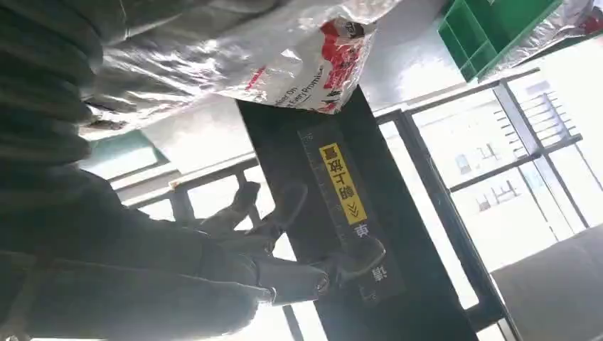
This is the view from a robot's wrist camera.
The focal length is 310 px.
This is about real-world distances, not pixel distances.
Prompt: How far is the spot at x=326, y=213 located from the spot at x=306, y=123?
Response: 11.2 centimetres

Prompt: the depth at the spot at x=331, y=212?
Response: 36.2 centimetres

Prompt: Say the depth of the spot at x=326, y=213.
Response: 36.0 centimetres

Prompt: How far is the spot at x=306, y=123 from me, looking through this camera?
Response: 38.0 centimetres

